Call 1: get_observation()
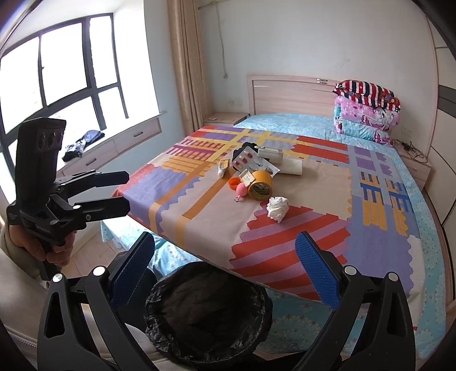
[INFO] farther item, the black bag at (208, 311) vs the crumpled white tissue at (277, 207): The black bag.
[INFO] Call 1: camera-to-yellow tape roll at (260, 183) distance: 32.0 centimeters.
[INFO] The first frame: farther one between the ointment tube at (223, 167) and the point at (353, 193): The ointment tube at (223, 167).
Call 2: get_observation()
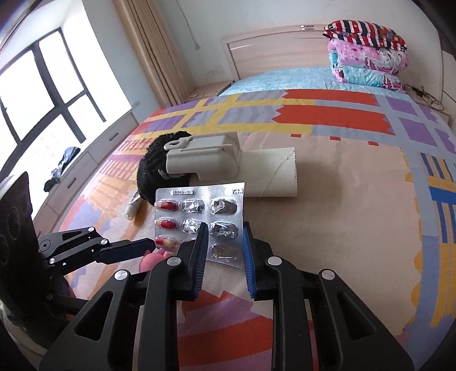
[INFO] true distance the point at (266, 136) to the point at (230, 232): 14.5 centimeters.
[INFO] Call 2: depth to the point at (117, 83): 116.1 centimeters.
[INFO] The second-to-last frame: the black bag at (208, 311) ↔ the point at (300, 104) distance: 206.2 centimeters.
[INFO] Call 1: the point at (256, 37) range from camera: 147.1 centimeters.
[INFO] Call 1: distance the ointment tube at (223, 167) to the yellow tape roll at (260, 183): 15.7 centimeters.
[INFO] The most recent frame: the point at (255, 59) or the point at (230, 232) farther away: The point at (255, 59).
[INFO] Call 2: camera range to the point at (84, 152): 104.8 centimeters.
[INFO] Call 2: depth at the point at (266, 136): 21.6 centimeters.
